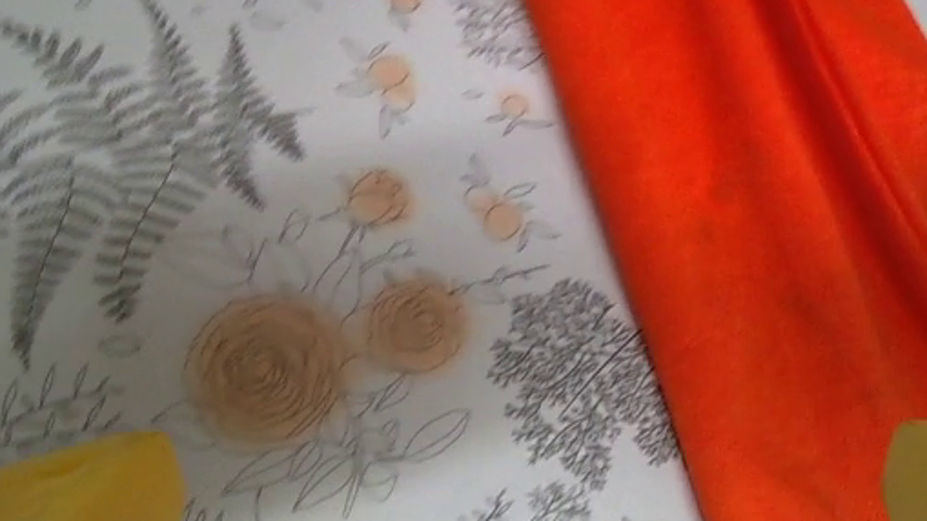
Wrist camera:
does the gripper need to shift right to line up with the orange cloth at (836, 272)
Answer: Yes
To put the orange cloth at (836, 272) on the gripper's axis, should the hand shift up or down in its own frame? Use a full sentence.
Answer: For pointing at the orange cloth at (836, 272), the required vertical shift in the gripper frame is down.
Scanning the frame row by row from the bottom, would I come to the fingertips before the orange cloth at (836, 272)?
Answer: Yes.
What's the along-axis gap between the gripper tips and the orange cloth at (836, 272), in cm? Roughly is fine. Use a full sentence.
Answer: The orange cloth at (836, 272) lies ahead of the gripper tips, along the gripper axis, by 14 cm.
